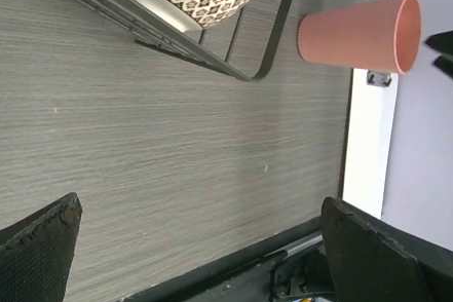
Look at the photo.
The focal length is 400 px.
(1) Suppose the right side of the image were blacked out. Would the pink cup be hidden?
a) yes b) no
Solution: a)
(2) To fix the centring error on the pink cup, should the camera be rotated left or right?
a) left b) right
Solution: b)
